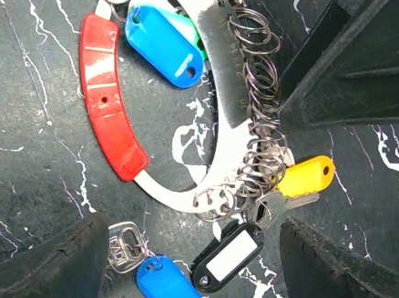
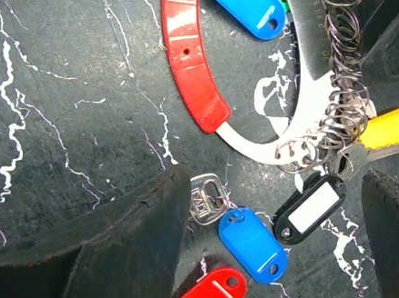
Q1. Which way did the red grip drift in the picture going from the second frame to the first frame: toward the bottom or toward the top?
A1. Toward the bottom

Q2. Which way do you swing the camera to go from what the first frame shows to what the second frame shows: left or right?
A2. Left

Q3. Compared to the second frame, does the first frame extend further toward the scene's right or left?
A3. Right

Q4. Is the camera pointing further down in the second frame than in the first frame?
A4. Yes

